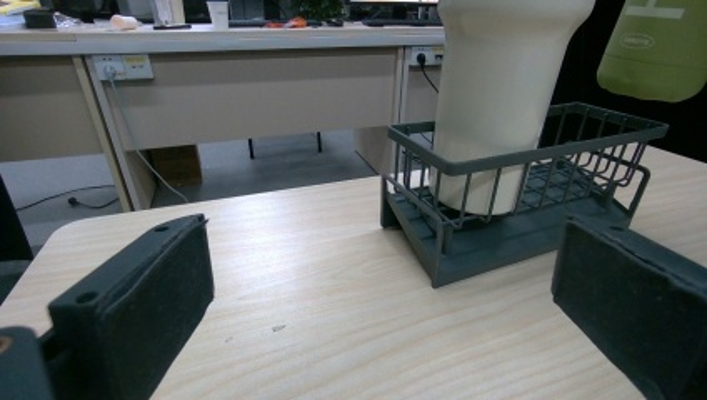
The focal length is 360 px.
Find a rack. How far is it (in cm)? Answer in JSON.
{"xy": [591, 184], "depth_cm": 34.7}
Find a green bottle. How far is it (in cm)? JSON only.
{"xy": [654, 62], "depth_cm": 26.6}
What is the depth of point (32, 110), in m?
1.205
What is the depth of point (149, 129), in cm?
136.7
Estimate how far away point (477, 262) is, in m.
0.289
